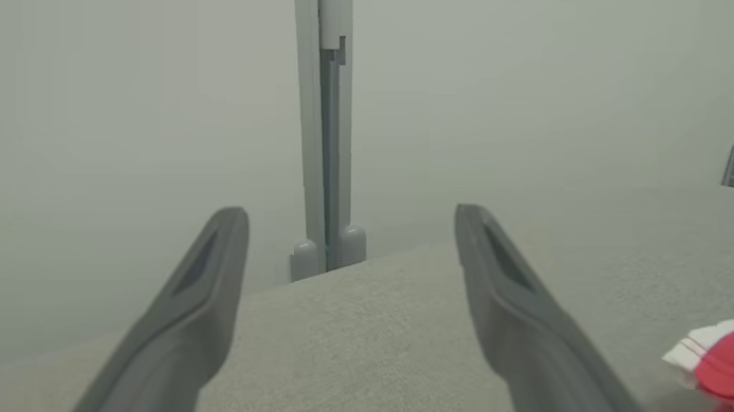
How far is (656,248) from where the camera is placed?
422 mm

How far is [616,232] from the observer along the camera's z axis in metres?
0.45

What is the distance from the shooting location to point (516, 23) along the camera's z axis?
28.78 inches

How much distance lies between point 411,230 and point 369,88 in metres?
0.24

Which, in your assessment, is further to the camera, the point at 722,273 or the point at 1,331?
the point at 1,331

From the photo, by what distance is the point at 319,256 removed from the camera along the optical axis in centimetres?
72.3

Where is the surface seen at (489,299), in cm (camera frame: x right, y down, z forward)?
(2.0, 1.5, 8.6)

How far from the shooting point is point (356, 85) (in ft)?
2.13

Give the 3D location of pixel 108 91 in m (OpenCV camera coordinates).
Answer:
(-0.259, -0.115, 0.510)

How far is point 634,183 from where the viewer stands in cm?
102.1

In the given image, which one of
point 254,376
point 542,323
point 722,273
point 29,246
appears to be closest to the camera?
point 542,323

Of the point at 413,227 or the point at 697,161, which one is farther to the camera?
the point at 697,161

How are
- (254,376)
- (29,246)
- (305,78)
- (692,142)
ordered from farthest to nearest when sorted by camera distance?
1. (692,142)
2. (305,78)
3. (29,246)
4. (254,376)

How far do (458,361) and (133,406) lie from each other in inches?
10.14

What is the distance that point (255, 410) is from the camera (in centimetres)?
27.0

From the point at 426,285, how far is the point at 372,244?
386mm

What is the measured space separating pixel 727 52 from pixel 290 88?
91.3 cm

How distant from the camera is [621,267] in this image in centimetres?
39.3

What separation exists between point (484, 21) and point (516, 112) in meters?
0.16

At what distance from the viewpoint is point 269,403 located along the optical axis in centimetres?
27.6

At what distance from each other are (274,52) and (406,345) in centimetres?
39.1

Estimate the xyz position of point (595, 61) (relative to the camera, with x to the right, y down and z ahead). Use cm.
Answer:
(37.3, -23.6, 83.8)

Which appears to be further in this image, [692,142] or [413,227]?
[692,142]
